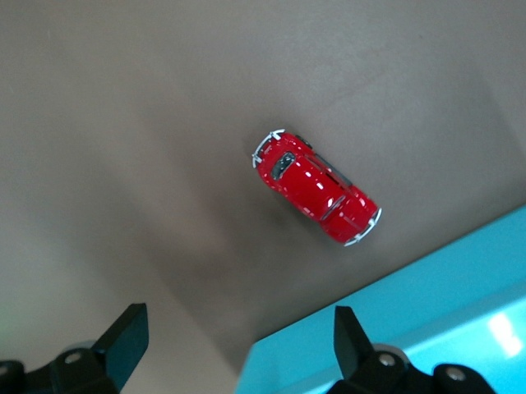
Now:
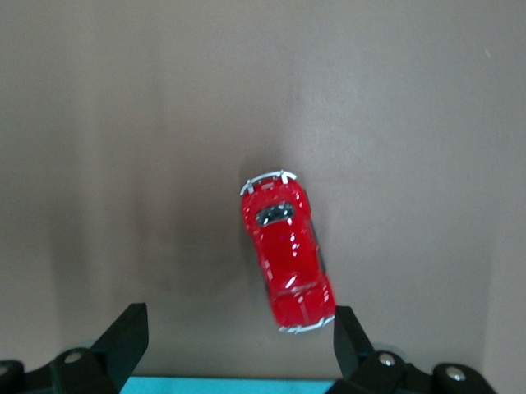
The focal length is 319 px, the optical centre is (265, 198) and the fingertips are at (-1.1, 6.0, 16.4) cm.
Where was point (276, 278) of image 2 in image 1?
[313, 210]
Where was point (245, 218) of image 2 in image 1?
[267, 182]
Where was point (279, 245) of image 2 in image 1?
[301, 185]
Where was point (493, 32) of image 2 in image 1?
out of view
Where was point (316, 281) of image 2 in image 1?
[343, 195]
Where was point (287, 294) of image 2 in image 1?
[328, 217]
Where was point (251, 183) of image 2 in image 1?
[255, 155]
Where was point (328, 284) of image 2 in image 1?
[359, 192]
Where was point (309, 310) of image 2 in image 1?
[354, 219]
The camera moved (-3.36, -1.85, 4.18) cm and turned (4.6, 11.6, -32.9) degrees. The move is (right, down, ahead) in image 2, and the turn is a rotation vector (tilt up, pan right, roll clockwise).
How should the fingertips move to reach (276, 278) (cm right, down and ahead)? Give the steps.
In image 1: (313, 210)
Lens distortion: small
Corrected for the turn = (313, 210) rotated by (-4.6, -11.6, 32.9) degrees = (230, 240)
Parallax in x = 230 − 276 = -46 px
Pixels from centre = 230 − 265 = -35 px
Depth = (focal length × move right − pixels from centre × move ahead) ÷ parallax = (319 × (-3.36) − (-35) × 4.18) ÷ (-46) = (-1071.84 − (-146.3)) ÷ (-46) = -925.54 ÷ (-46) = 20.1 cm
Right of the camera = (x − centre x) × depth ÷ focal length = (276 − 265) × 20.1 ÷ 319 = 0.7 cm
Down from the camera = (y − centre y) × depth ÷ focal length = (278 − 198) × 20.1 ÷ 319 = 5.0 cm
From the fingertips = (right, down, depth) − fingertips = (0.7, 5.0, 20.1) − (-1.1, 6.0, 16.4) = (1.8, -1.0, 3.7) cm
Would the fingertips close on that exact spot? no
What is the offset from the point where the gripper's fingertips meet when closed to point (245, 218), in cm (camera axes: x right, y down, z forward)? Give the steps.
In image 1: (267, 182)
Lens distortion: small
Corrected for the turn = (267, 182) rotated by (-4.6, -11.6, 32.9) degrees = (207, 192)
Parallax in x = 207 − 245 = -38 px
Pixels from centre = 207 − 265 = -58 px
Depth = (focal length × move right − pixels from centre × move ahead) ÷ parallax = (319 × (-3.36) − (-58) × 4.18) ÷ (-38) = (-1071.84 − (-242.44)) ÷ (-38) = -829.4 ÷ (-38) = 21.8 cm
Right of the camera = (x − centre x) × depth ÷ focal length = (245 − 265) × 21.8 ÷ 319 = -1.4 cm
Down from the camera = (y − centre y) × depth ÷ focal length = (218 − 198) × 21.8 ÷ 319 = 1.4 cm
From the fingertips = (right, down, depth) − fingertips = (-1.4, 1.4, 21.8) − (-1.1, 6.0, 16.4) = (-0.3, -4.6, 5.4) cm
Would the fingertips close on that exact spot? no
